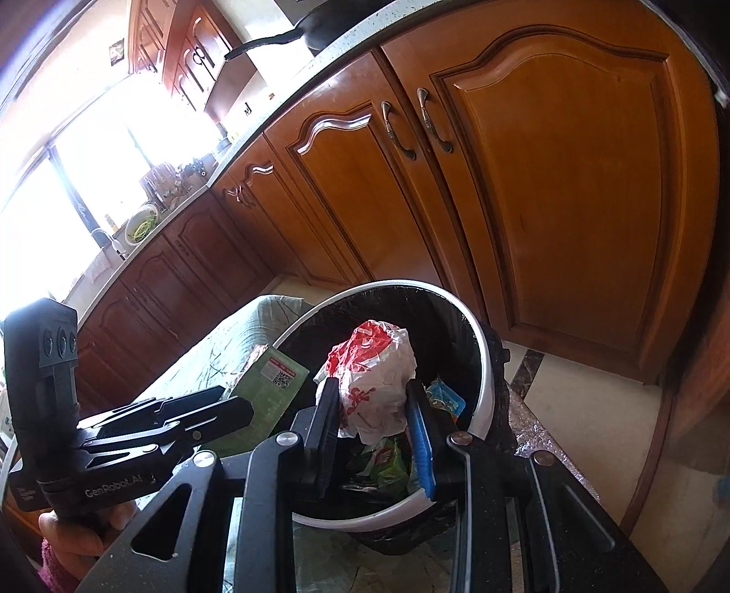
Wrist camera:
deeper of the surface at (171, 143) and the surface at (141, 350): the surface at (171, 143)
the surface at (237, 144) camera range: 69.8 centimeters
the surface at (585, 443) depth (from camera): 39.7 centimeters
